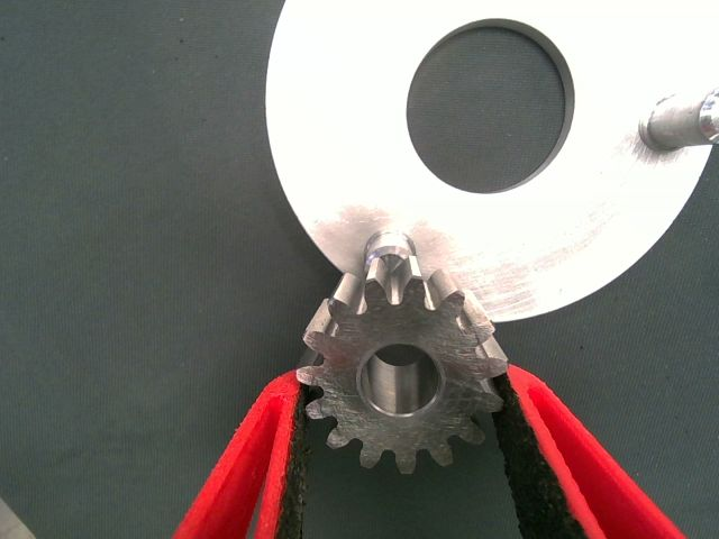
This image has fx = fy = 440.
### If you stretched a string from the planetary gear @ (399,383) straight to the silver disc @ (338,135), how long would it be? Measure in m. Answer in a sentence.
The direct distance between the planetary gear @ (399,383) and the silver disc @ (338,135) works out to 0.077 meters.

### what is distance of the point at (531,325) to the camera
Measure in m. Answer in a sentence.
The camera sees the point at (531,325) at a depth of 0.150 meters.

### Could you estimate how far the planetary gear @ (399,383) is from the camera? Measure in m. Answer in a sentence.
In this image, the depth of the planetary gear @ (399,383) is roughly 0.093 meters.

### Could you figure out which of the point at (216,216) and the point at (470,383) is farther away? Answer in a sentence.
Between the point at (216,216) and the point at (470,383), the more distant from the lens is the point at (216,216).

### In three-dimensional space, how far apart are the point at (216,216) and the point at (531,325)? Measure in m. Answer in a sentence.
distance from the point at (216,216) to the point at (531,325) is roughly 0.114 meters

